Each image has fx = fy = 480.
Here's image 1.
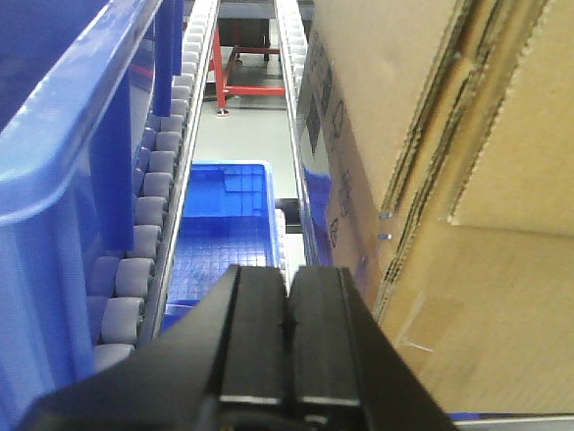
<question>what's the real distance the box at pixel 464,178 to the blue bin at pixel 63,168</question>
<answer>approx. 0.124 metres</answer>
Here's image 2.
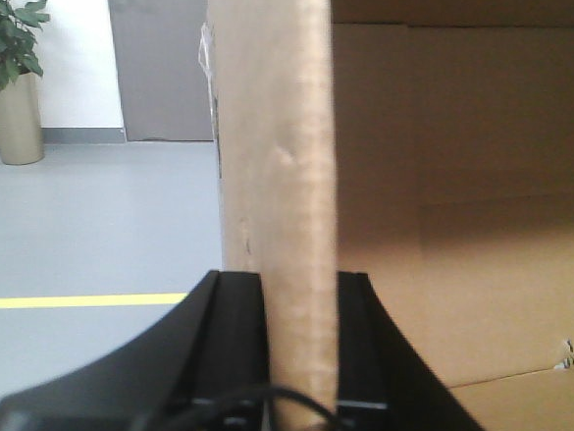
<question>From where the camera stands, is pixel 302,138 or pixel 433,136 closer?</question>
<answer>pixel 302,138</answer>
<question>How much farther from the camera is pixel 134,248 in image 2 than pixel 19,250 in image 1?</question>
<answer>2.063 metres</answer>
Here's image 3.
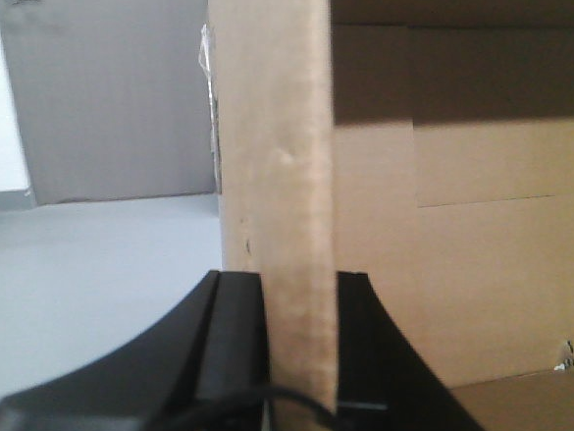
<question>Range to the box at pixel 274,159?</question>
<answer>approx. 0.106 metres</answer>
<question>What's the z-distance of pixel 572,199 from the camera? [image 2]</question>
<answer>approx. 0.381 metres</answer>
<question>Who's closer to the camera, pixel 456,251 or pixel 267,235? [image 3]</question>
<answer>pixel 267,235</answer>
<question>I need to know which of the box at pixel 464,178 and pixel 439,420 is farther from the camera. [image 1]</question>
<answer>the box at pixel 464,178</answer>
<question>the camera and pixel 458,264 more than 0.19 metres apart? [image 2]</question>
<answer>yes</answer>
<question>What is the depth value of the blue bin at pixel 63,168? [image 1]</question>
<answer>approx. 0.136 metres</answer>
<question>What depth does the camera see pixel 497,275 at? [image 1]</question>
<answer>approx. 0.195 metres</answer>
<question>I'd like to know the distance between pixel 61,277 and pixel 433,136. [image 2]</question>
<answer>approx. 1.959 metres</answer>
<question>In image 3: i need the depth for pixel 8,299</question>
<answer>approx. 1.668 metres</answer>
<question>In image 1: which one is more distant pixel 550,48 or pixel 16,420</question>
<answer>pixel 16,420</answer>
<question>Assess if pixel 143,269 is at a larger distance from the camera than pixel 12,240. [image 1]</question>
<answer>yes</answer>
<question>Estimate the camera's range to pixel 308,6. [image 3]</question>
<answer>approx. 0.095 metres</answer>
